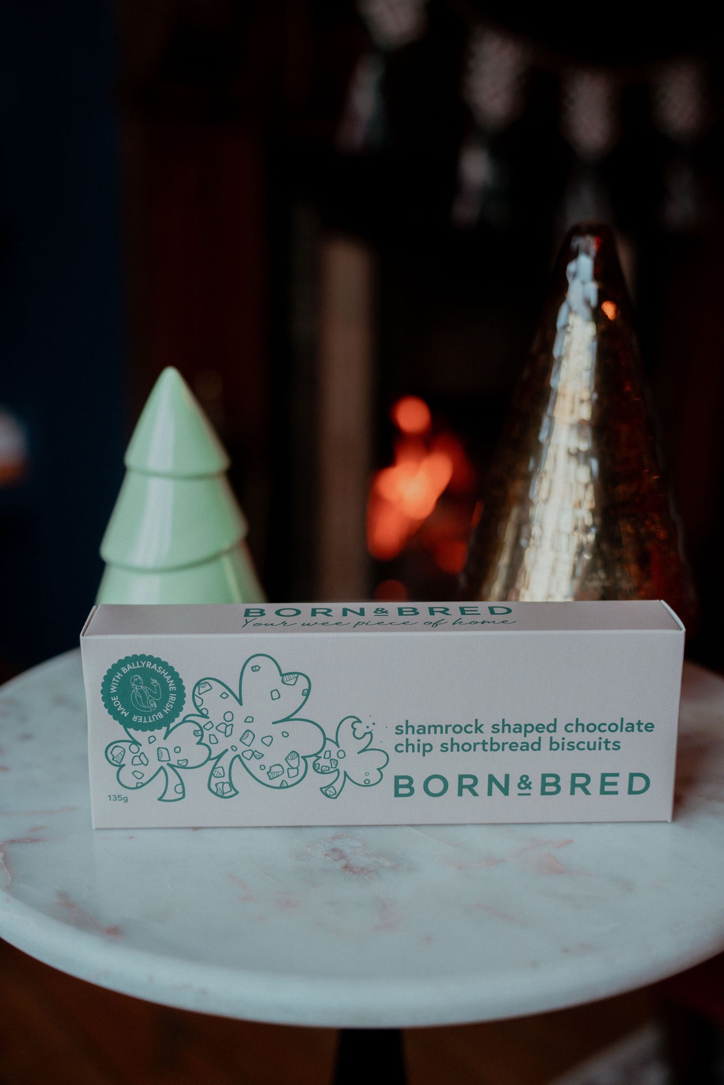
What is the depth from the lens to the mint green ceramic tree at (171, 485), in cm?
56.0
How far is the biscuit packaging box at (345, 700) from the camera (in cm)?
44.7
